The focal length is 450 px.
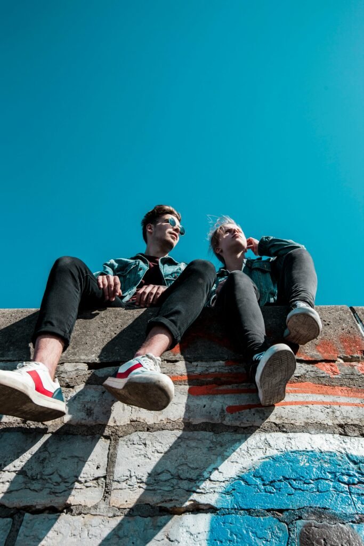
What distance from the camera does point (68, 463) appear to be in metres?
1.75

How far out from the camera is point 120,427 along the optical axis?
1.88m

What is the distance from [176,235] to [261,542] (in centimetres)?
249

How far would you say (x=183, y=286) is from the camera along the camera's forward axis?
7.39ft

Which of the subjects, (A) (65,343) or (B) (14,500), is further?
(A) (65,343)

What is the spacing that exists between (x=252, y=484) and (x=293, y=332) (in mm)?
764

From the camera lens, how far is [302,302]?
2256 millimetres

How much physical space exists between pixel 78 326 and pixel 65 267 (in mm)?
338

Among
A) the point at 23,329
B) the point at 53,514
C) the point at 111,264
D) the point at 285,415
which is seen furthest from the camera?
the point at 111,264

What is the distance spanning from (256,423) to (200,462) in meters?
0.30

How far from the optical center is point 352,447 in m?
1.77

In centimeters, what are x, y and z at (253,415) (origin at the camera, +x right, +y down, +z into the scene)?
(30, 60, 190)

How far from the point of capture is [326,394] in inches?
78.8

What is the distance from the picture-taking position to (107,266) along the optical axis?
10.2ft

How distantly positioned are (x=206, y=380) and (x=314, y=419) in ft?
1.63

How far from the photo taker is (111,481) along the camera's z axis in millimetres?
1687

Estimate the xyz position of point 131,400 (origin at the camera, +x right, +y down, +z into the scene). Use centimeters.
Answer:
(-19, 49, 171)

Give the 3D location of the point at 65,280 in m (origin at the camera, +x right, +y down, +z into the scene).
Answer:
(-0.58, 0.04, 2.23)

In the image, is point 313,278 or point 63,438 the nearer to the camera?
point 63,438

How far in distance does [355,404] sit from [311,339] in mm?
356

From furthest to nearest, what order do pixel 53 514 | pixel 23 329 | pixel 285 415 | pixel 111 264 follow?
pixel 111 264
pixel 23 329
pixel 285 415
pixel 53 514

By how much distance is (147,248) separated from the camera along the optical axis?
3.69m

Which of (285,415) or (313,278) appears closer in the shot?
(285,415)
